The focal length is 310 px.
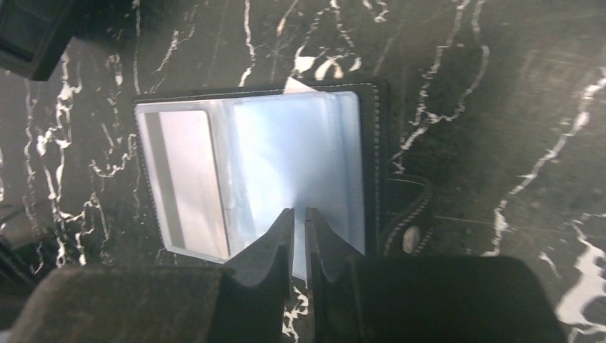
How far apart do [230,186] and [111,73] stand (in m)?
0.115

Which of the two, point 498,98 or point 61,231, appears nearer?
point 498,98

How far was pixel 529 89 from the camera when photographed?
106 millimetres

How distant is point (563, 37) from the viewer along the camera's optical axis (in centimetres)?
9.9

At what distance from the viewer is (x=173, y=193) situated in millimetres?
188

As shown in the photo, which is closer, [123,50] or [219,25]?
[219,25]

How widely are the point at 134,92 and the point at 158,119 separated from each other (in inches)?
1.35

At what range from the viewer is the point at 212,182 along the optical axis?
17.2 centimetres

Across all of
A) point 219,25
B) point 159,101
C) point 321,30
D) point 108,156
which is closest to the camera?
point 321,30

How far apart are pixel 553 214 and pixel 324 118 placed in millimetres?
95

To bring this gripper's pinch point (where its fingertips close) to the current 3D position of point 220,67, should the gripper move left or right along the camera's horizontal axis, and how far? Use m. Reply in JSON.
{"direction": "left", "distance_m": 0.041}

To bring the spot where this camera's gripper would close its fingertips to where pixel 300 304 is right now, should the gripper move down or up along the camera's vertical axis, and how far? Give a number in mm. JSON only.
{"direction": "down", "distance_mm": 58}

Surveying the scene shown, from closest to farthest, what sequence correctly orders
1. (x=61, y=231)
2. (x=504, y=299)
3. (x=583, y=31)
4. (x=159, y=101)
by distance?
(x=504, y=299)
(x=583, y=31)
(x=159, y=101)
(x=61, y=231)

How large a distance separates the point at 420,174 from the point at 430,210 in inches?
0.65

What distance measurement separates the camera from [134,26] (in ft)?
0.583

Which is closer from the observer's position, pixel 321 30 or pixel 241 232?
pixel 321 30

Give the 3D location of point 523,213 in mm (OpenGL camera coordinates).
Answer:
(85, -15, -118)

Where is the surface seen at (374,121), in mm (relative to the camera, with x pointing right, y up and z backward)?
(30, 23, -131)

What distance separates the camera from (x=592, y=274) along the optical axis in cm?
11.4

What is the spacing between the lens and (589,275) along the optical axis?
11.4 centimetres

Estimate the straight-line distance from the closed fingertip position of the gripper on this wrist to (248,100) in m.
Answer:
0.060

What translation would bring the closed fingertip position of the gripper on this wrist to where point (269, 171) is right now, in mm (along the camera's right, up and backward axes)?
(-15, 21, -4)

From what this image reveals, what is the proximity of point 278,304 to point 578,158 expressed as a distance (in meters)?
0.112

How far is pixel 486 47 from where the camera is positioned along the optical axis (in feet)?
0.355

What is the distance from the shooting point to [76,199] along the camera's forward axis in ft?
0.866

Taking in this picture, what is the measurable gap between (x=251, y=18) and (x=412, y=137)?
92 mm

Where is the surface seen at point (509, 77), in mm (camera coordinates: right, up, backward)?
(73, 34, -108)
